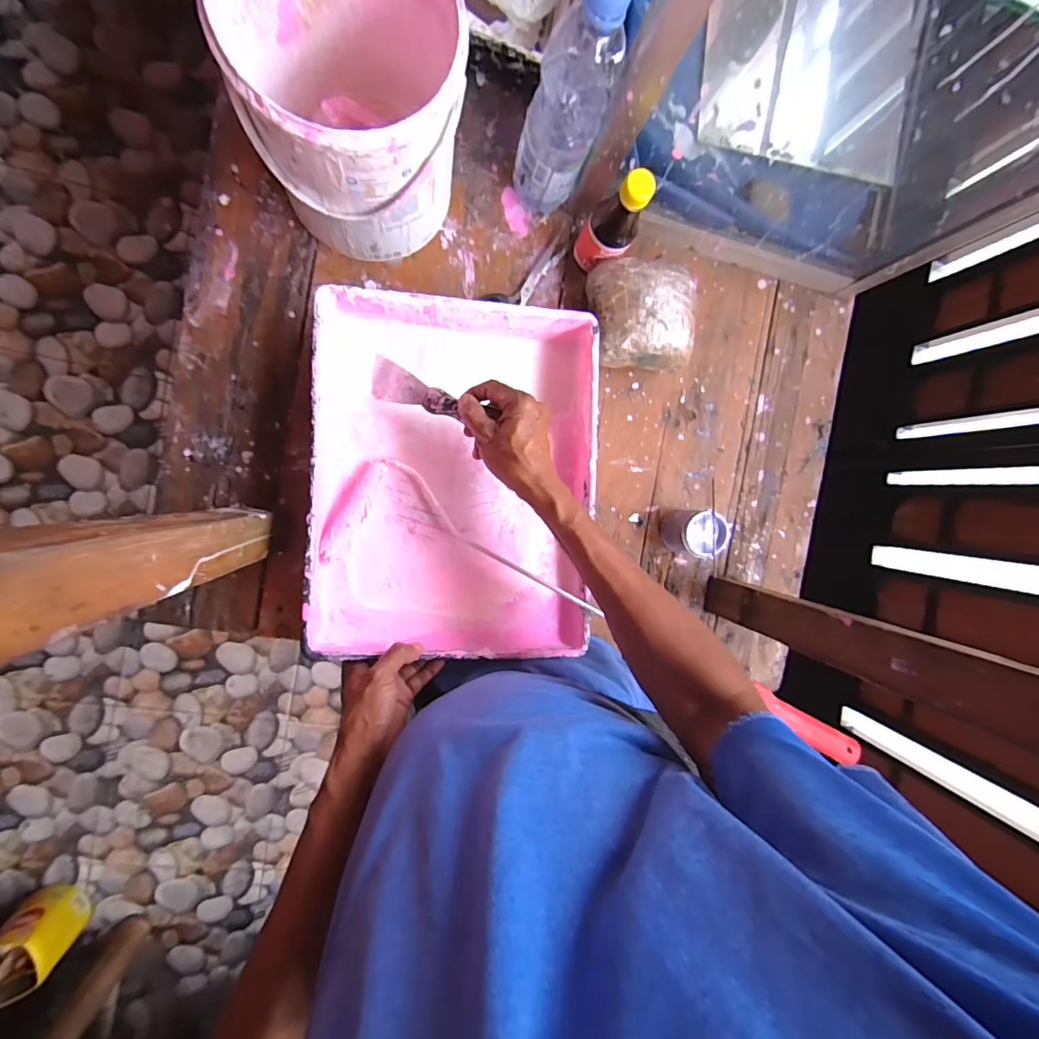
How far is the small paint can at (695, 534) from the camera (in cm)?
58.1
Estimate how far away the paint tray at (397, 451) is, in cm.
49.2
